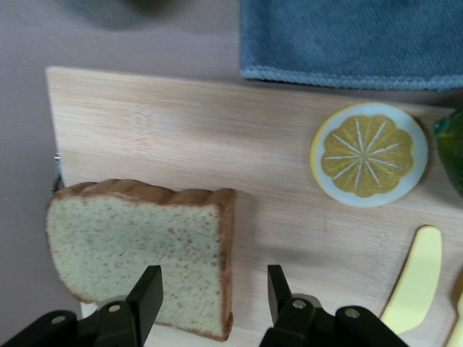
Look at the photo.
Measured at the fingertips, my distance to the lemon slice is 11.1cm.
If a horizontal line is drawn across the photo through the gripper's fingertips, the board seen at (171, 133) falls above it.
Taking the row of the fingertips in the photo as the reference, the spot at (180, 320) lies below it.
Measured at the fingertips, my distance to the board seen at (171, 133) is 9.2cm.
